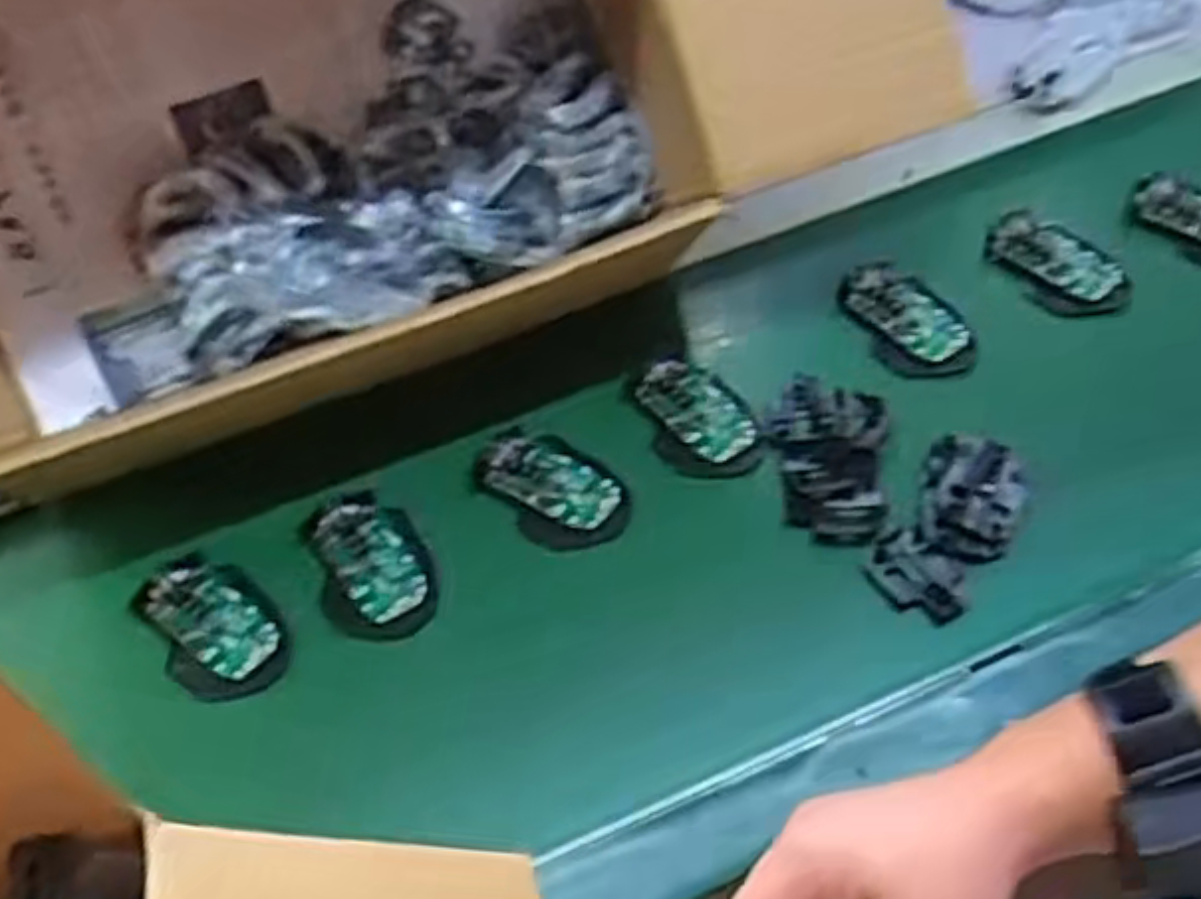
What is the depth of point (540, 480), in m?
0.851
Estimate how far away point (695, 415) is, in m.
0.872
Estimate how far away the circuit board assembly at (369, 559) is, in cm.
82.5
